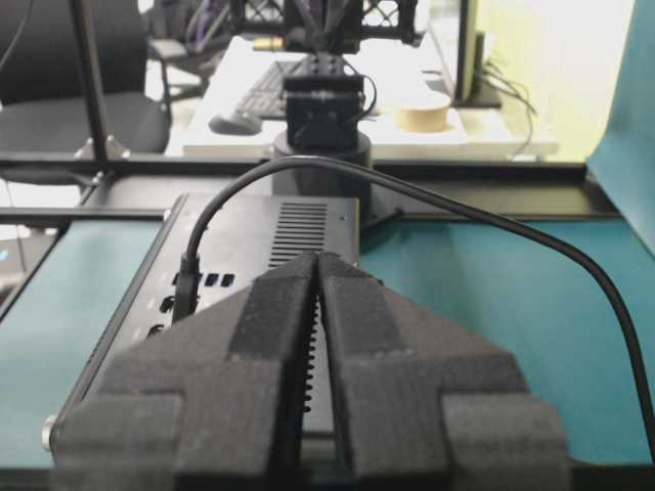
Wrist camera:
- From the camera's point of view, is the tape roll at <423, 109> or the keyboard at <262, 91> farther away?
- the keyboard
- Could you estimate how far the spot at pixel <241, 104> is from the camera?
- 119.1 cm
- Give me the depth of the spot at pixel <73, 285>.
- 67.4 cm
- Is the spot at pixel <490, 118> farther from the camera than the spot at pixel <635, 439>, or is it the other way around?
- the spot at pixel <490, 118>
